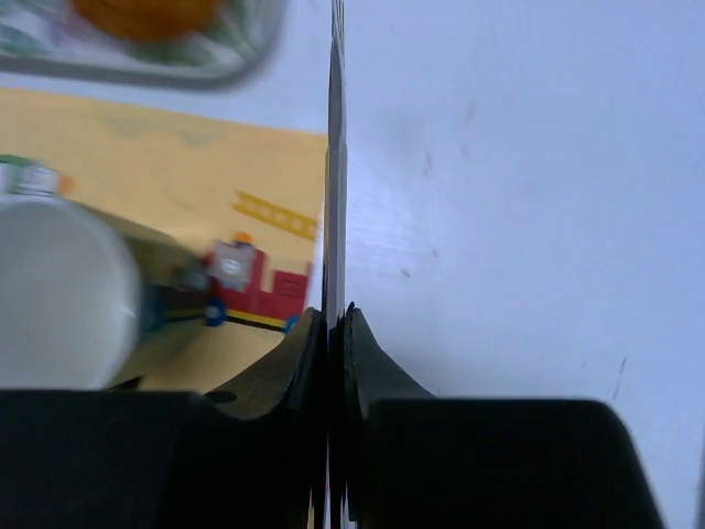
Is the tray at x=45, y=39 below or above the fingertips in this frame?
The tray at x=45, y=39 appears above the fingertips in the frame.
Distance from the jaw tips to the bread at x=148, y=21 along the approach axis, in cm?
20.0cm forward.
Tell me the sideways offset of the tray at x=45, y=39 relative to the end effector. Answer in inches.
Should be 7.5in to the left.
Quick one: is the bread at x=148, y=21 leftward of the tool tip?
Yep
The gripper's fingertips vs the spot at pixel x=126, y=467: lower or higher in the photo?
In the photo, the gripper's fingertips appear higher than the spot at pixel x=126, y=467.
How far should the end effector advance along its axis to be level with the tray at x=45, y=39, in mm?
Still 201mm.
